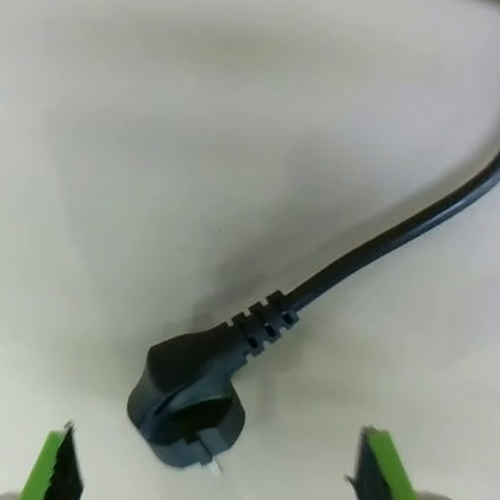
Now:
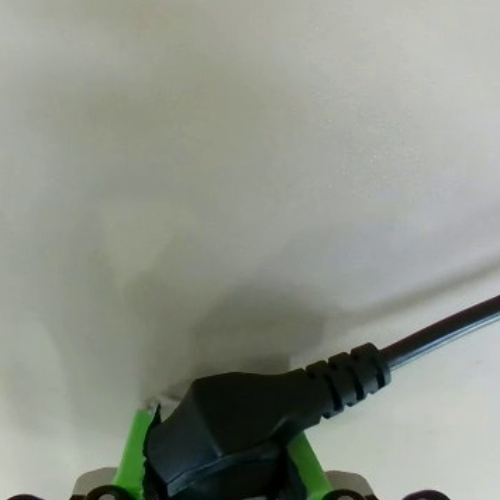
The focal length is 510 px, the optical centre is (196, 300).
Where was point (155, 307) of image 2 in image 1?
[274, 423]
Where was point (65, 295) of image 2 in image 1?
hidden
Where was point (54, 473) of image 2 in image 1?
out of view
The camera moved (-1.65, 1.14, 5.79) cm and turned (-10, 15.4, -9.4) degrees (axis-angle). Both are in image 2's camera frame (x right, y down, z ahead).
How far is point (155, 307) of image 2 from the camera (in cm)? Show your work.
Same point in image 1: (274, 423)
Lens distortion: small
Without the rotation = (274, 423) rotated by (10, -15.4, 9.4) degrees = (123, 331)
Shift in x = 123 - 155 = -32 px
Pixels from centre = 123 - 196 = -73 px
Depth = (focal length * move right - pixels from centre * move ahead) / shift = (510 * (-1.65) - (-73) * 5.79) / (-32) = (-841.5 - (-422.67)) / (-32) = -418.83 / (-32) = 13.1 cm
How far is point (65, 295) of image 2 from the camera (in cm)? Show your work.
Same point in image 1: hidden, so can't triangulate
Depth: about 13.8 cm
